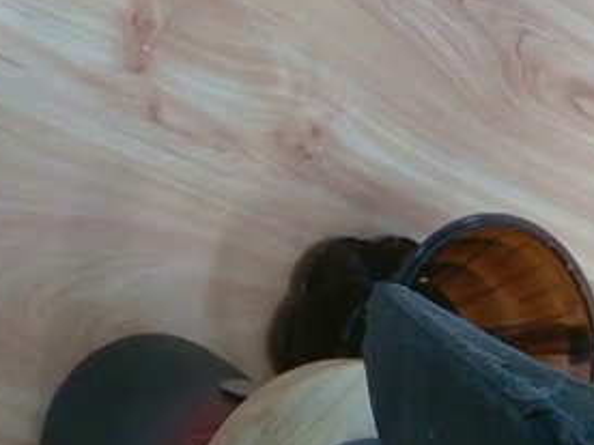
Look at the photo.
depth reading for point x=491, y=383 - 0.108 m.
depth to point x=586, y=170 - 0.510 m.
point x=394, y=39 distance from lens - 0.447 m.
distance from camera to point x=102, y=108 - 0.366 m.
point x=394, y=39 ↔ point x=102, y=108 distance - 0.151 m.
